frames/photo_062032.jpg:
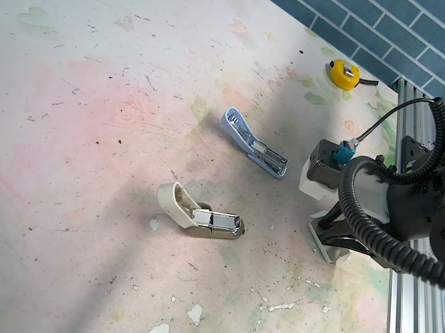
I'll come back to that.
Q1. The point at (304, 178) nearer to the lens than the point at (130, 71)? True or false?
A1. True

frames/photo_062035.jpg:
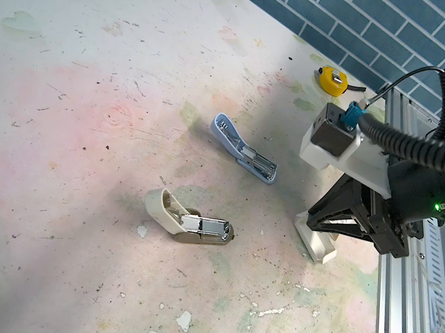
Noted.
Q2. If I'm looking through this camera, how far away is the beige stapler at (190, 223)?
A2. The camera is 293 mm from the beige stapler at (190, 223).

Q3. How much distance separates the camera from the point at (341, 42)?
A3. I'd estimate 653 mm.

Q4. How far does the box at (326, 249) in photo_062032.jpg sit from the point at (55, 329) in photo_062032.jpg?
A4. My estimate is 278 mm.

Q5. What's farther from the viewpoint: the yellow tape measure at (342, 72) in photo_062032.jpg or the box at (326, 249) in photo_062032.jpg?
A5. The yellow tape measure is the more distant one.

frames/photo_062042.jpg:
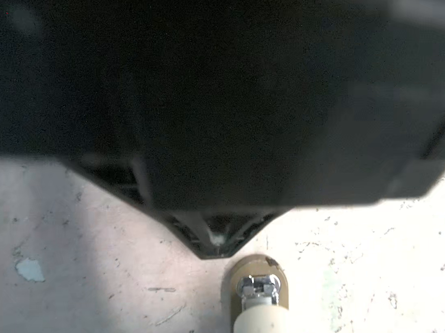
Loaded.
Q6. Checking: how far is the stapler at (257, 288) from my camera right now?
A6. Somewhere near 104 mm.

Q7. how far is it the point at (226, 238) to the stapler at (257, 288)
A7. About 23 mm, straight-line.

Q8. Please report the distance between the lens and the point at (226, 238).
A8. Estimated at 102 mm.

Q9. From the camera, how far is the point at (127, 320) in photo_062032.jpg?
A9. Its depth is about 245 mm.

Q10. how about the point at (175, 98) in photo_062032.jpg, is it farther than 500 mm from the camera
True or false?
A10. False

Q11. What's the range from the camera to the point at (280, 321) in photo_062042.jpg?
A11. Around 86 mm.

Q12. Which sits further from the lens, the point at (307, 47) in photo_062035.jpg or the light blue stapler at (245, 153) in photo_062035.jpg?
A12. The point at (307, 47) in photo_062035.jpg, it's more distant.

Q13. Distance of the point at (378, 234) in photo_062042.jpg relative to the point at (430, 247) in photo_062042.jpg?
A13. roughly 28 mm

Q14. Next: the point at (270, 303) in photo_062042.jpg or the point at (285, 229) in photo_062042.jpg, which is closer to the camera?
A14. The point at (270, 303) in photo_062042.jpg, by the look of it.

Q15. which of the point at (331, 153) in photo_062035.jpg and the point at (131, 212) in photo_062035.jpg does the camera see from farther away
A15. The point at (131, 212) in photo_062035.jpg is the more distant one.

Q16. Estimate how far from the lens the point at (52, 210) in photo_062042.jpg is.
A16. Estimated at 133 mm.

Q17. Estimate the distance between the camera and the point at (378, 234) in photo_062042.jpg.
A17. I'd say 121 mm.

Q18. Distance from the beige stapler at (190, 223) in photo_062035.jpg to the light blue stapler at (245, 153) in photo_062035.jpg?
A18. Just about 124 mm.

